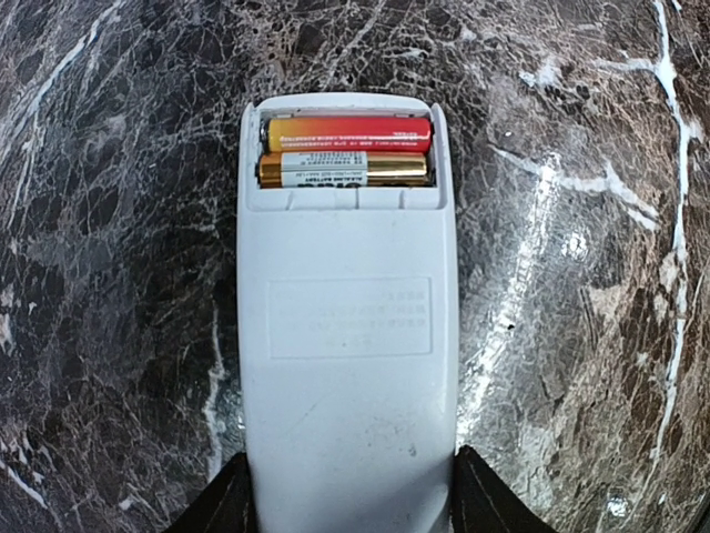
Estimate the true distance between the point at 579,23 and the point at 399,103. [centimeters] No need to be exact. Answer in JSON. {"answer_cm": 9}
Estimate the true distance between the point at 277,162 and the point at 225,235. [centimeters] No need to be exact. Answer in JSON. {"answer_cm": 3}
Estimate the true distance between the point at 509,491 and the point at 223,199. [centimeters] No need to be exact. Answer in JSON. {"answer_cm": 11}
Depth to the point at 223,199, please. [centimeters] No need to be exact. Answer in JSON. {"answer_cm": 11}
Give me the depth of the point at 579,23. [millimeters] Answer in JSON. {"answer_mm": 106}
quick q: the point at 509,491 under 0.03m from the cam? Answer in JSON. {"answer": false}
